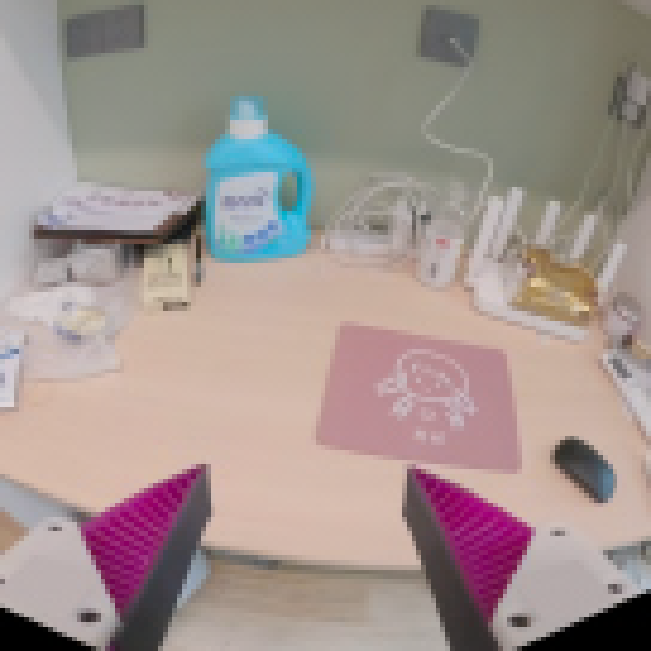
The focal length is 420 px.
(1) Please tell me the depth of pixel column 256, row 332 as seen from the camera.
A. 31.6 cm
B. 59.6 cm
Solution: B
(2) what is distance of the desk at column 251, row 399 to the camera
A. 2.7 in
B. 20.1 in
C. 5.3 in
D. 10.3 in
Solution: B
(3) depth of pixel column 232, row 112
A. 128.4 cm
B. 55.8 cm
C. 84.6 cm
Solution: B
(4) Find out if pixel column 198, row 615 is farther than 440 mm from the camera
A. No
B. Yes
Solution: B
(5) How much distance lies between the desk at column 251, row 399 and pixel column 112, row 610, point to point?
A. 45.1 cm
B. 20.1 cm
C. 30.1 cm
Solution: A
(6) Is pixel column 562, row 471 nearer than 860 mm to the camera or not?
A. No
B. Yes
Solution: B
